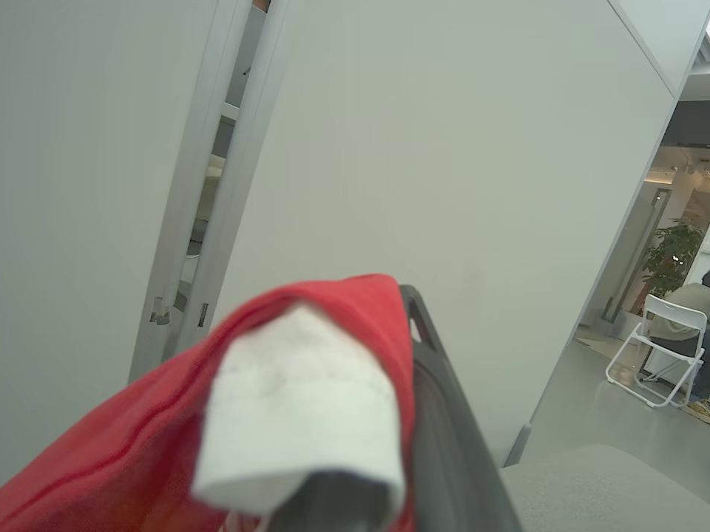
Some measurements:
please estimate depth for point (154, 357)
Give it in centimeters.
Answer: 50.1 centimeters
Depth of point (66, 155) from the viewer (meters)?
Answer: 0.391 meters
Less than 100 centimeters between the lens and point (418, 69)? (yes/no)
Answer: yes
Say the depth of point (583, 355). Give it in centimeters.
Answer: 308.8 centimeters
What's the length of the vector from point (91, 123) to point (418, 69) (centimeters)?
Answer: 42.7 centimeters
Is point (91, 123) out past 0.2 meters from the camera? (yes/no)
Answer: yes
